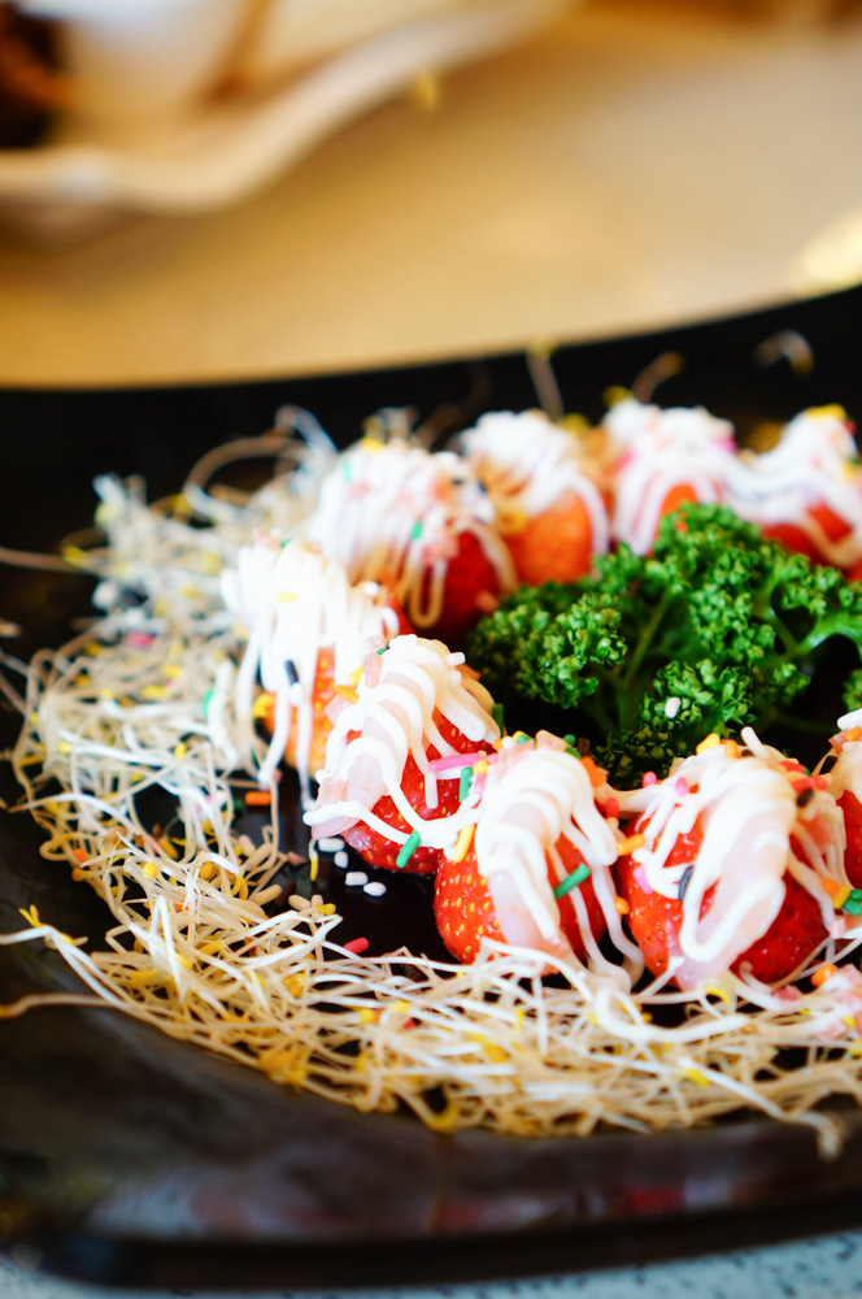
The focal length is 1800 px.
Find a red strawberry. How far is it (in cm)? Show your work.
Position in the image: (669, 920)
Endpoints: (619, 891), (819, 943)
Size in the image = √((819 − 619)² + (943 − 891)²) = 207 px
True size ≈ 3.0 cm
Distance from the camera = focal length × true size ÷ size in the image = 1800 × 3.0 ÷ 207 = 26.1 cm
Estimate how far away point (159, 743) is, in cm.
31.1
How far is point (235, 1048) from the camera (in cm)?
25.7
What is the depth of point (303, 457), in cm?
38.5
